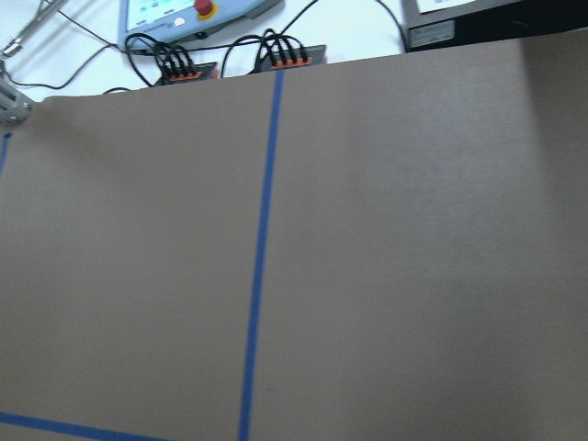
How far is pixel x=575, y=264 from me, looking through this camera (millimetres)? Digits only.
331
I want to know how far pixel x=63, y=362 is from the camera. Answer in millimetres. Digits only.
442
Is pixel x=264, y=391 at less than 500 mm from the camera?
yes
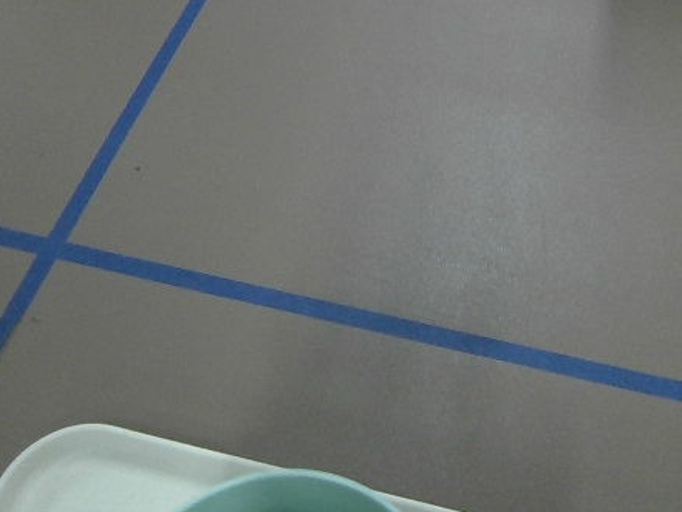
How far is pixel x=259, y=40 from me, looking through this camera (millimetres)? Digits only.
440
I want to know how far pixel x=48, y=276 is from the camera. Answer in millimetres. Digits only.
359
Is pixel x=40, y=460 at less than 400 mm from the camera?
yes
